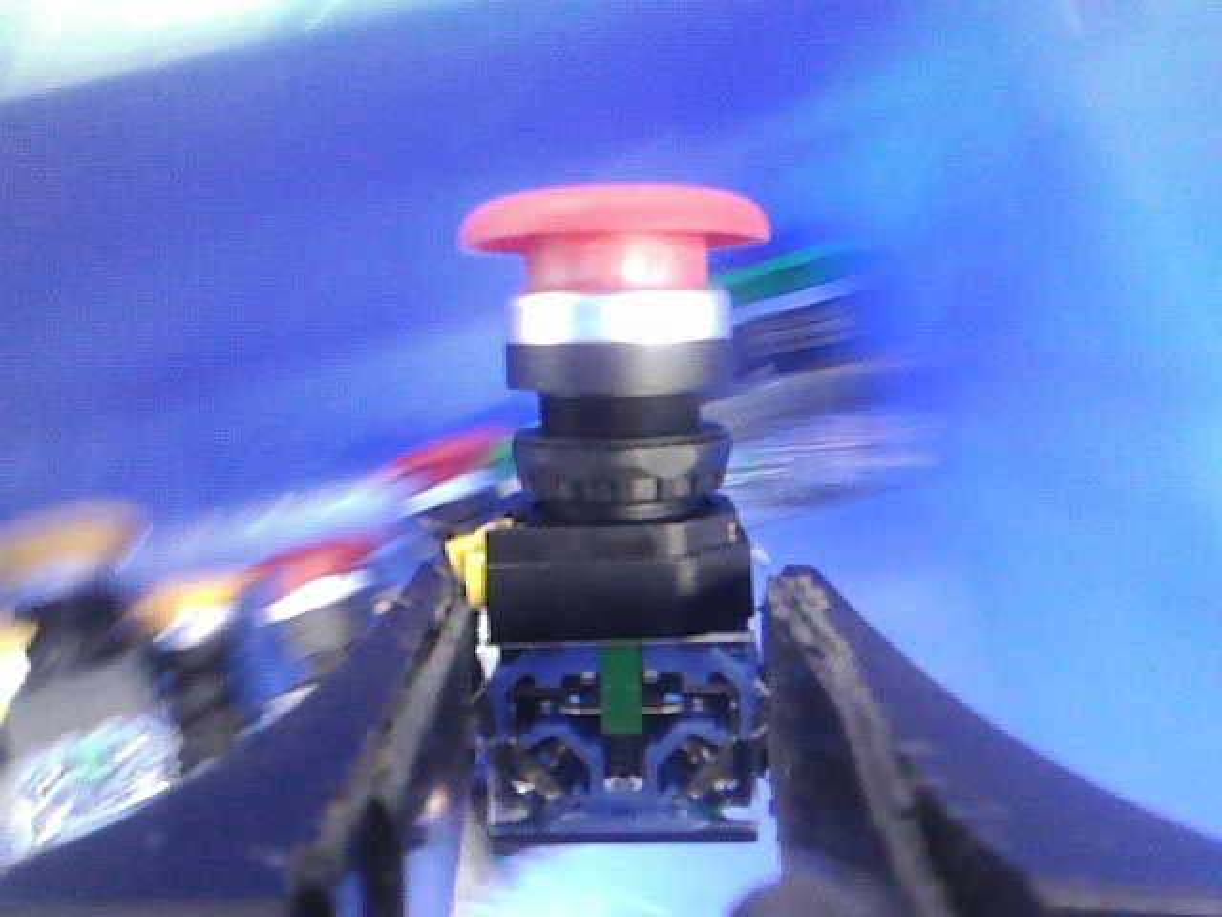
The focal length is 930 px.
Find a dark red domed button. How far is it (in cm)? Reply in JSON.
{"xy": [587, 237], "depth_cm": 10.8}
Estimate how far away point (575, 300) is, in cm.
10.8
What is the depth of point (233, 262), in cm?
25.0
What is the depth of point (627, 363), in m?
0.108
